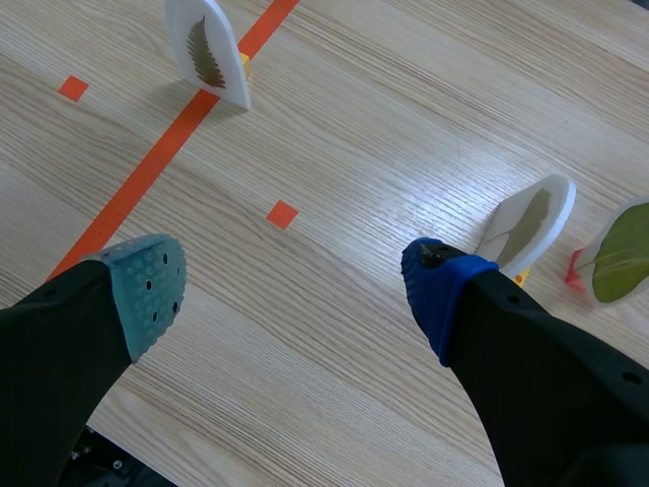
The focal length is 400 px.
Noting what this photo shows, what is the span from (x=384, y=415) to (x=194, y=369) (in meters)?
0.150

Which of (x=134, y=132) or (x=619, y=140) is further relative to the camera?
(x=619, y=140)

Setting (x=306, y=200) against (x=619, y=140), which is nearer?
(x=306, y=200)

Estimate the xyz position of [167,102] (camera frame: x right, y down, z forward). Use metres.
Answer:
(-0.147, -0.125, 0.355)

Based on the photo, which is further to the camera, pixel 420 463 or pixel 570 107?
pixel 570 107

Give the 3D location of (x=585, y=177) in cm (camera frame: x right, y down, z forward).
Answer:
(23.8, -6.0, 36.6)

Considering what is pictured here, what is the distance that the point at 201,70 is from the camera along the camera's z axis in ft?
1.078

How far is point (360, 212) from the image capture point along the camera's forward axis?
1.124 feet

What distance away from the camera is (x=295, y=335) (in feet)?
1.029

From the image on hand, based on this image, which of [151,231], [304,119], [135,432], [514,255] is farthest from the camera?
[304,119]

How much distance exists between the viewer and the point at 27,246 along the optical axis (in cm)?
31.4

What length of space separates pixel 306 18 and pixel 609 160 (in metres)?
0.323

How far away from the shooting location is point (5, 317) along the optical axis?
71mm

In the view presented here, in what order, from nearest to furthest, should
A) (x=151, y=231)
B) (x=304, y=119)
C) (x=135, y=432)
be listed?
1. (x=135, y=432)
2. (x=151, y=231)
3. (x=304, y=119)

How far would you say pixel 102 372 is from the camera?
0.096 metres

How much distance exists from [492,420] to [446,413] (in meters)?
0.238

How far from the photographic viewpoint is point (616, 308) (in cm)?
33.7

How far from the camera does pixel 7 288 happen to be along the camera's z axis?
1.002 feet

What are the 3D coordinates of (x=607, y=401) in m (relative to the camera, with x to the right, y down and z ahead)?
(0.044, 0.025, 0.062)

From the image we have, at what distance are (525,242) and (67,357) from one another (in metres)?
0.255

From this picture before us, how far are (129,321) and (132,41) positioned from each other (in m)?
0.361

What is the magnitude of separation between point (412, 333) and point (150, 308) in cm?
24.4

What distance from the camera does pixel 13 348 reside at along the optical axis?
0.069m
